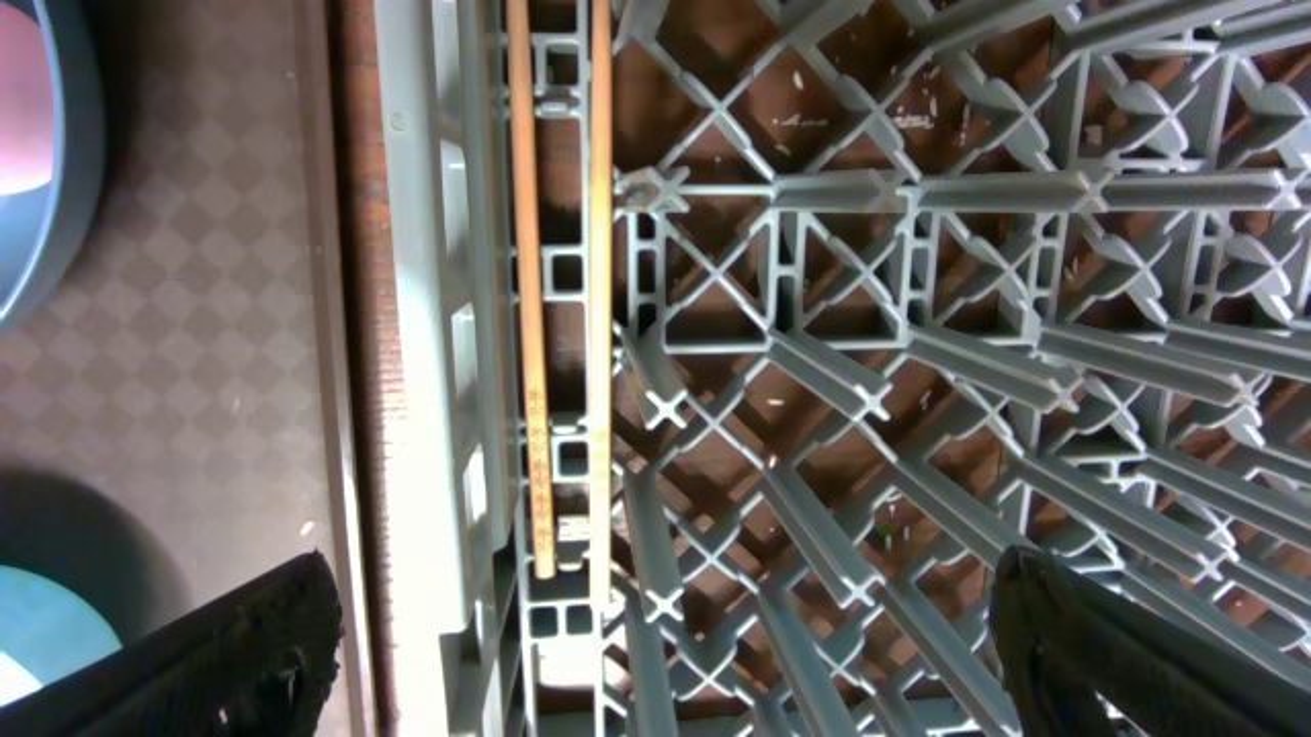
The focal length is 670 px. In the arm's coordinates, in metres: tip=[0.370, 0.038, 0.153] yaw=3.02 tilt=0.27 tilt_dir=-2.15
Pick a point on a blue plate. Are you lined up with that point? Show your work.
Blue plate: at (48, 213)
Where the gripper would land: (603, 392)
Offset right in the image ~ -0.148 m
Offset up in the image ~ 0.058 m
Image right, in the arm's axes = (cos(yaw), sin(yaw)) = (cos(3.02), sin(3.02)) = (-0.993, 0.121)
Image up, in the arm's axes = (-sin(yaw), cos(yaw)) = (-0.121, -0.993)
Move = offset right * image right + offset up * image up = -0.148 * (-0.993, 0.121) + 0.058 * (-0.121, -0.993) = (0.140, -0.076) m
New position = tip + move = (0.370, 0.038) + (0.140, -0.076) = (0.510, -0.038) m
Distance to move = sqrt(0.140**2 + (-0.076)**2) = 0.159 m
Lined up (within 0.02 m)? 0.159 >= 0.02, so no
